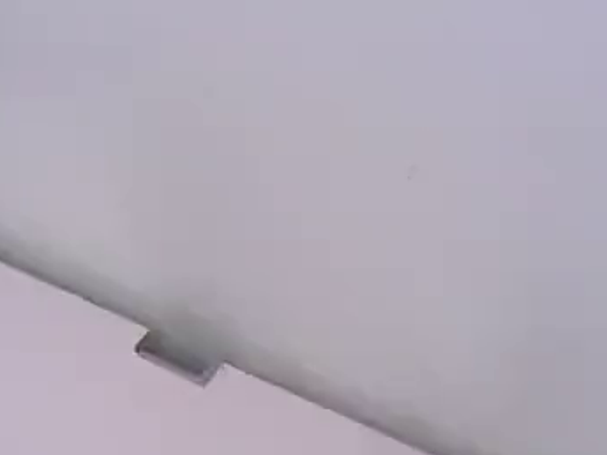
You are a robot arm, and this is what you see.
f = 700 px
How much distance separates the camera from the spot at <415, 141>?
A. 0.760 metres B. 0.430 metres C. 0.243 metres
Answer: B
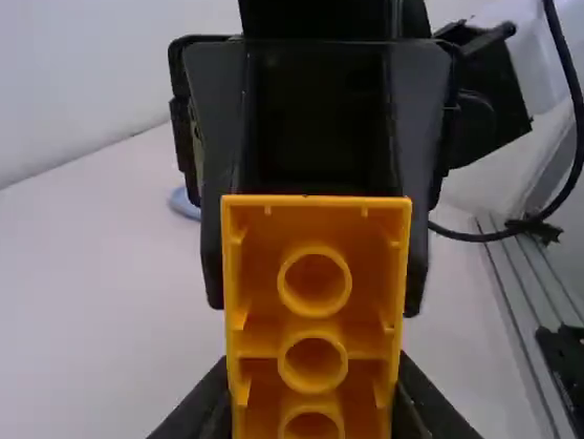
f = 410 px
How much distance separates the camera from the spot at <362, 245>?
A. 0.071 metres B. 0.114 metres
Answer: A
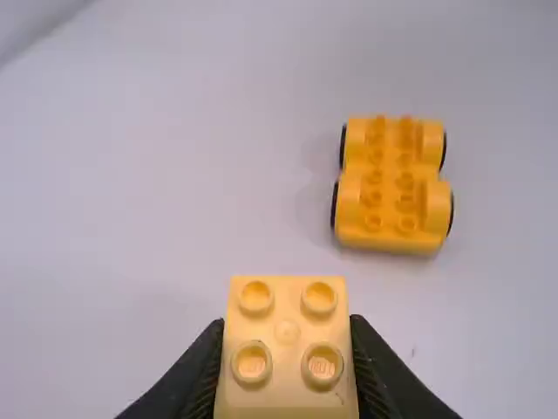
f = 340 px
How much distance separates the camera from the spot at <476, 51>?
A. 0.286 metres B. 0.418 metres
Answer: A
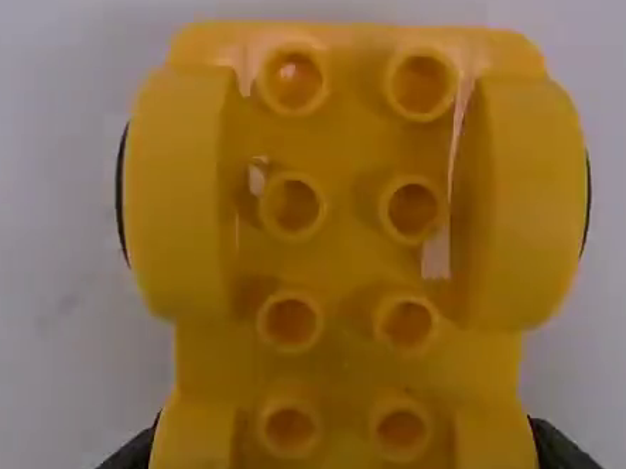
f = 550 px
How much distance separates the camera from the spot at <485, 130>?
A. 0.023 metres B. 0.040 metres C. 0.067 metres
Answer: C
